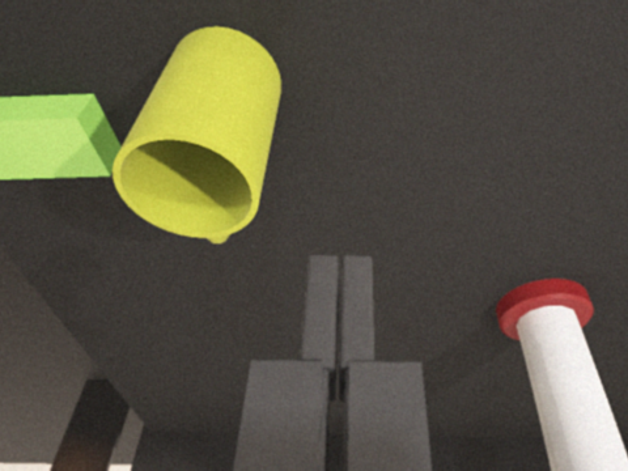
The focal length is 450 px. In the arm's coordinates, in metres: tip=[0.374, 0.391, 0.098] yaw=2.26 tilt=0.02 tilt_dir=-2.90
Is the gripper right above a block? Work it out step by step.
Block: at (39, 136)
Where the gripper would land: (346, 15)
Gap right in the picture ≈ -0.186 m
Gap up in the picture ≈ -0.066 m
Picture right, in the arm's axes = (cos(yaw), sin(yaw)) = (cos(2.26), sin(2.26)) = (-0.636, 0.772)
Picture up, in the arm's axes = (-sin(yaw), cos(yaw)) = (-0.772, -0.636)
Move = gap right · picture right + gap up · picture up = -0.186 · (-0.636, 0.772) + (-0.066) · (-0.772, -0.636) = (0.169, -0.102) m
Goal = tip + move = (0.374, 0.391) + (0.169, -0.102) = (0.543, 0.289) m
Length of the move = √(0.169² + (-0.102)²) = 0.197 m
Lined up (within 0.02 m)? 0.197 ≥ 0.02, so no
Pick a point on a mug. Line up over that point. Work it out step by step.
Mug: at (211, 111)
Where the gripper would land: (346, 15)
Gap right in the picture ≈ -0.059 m
Gap up in the picture ≈ -0.011 m
Picture right, in the arm's axes = (cos(yaw), sin(yaw)) = (cos(2.26), sin(2.26)) = (-0.636, 0.772)
Picture up, in the arm's axes = (-sin(yaw), cos(yaw)) = (-0.772, -0.636)
Move = gap right · picture right + gap up · picture up = -0.059 · (-0.636, 0.772) + (-0.011) · (-0.772, -0.636) = (0.046, -0.039) m
Goal = tip + move = (0.374, 0.391) + (0.046, -0.039) = (0.420, 0.352) m
Length of the move = √(0.046² + (-0.039)²) = 0.060 m
Lined up already (within 0.02 m)? 0.060 ≥ 0.02, so no
